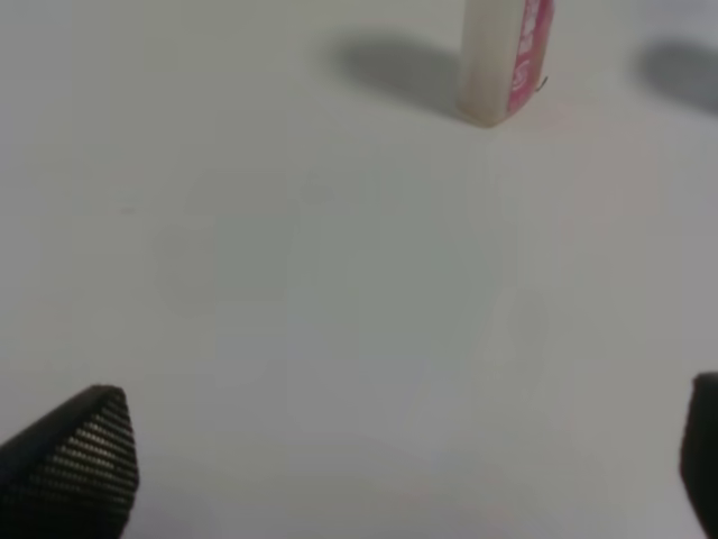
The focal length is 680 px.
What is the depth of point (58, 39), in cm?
57.6
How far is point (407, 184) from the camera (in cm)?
44.2
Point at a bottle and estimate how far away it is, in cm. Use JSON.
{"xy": [505, 57], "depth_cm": 42.7}
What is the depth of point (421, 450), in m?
0.325
